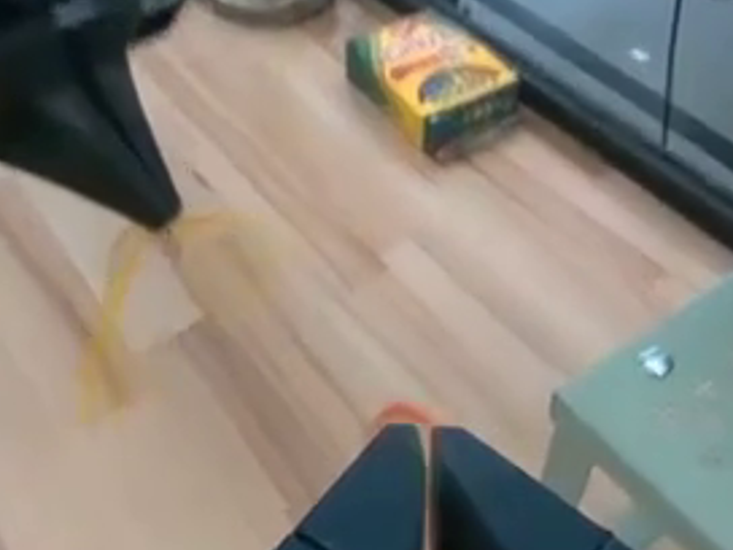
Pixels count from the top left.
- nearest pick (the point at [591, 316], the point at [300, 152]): point at [591, 316]
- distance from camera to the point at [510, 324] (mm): 446
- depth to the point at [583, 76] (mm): 2014
